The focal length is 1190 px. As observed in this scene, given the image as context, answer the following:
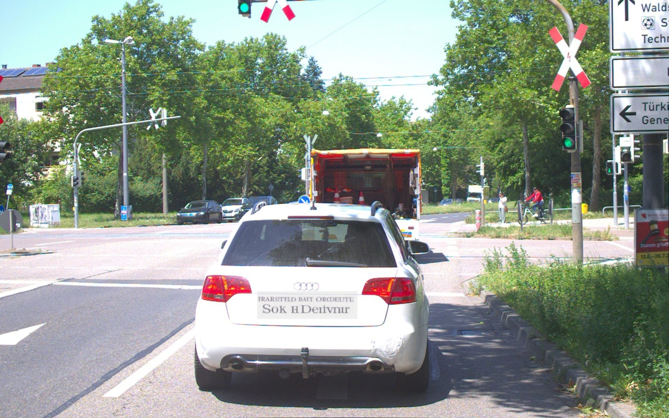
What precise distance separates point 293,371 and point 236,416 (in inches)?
19.7

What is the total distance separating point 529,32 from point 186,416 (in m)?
55.7

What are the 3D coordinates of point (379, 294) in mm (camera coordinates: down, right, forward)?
(603, 322, 8061)

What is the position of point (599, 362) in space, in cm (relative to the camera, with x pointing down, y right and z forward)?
(126, 215, 960)

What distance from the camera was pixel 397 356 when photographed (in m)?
8.01

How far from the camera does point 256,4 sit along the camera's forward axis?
25.2 metres

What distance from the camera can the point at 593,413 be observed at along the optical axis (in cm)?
822

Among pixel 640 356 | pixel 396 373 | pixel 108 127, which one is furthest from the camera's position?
pixel 108 127

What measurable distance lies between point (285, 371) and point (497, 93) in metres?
54.5

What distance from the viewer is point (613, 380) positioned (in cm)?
864

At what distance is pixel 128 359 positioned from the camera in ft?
35.9

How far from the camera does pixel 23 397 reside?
8.75 meters

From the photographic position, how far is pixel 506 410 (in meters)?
8.35

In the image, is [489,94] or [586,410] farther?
[489,94]

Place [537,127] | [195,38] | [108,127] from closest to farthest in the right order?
[108,127]
[537,127]
[195,38]

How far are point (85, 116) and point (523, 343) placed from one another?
67086 mm

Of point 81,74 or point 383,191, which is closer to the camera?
point 383,191

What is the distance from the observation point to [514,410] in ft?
26.8

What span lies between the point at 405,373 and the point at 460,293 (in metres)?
10.3

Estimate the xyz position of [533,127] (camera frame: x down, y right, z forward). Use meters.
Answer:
(-4.57, 12.01, 71.20)

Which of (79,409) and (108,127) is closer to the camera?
(79,409)

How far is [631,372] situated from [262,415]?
8.89 ft

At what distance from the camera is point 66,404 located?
858 cm
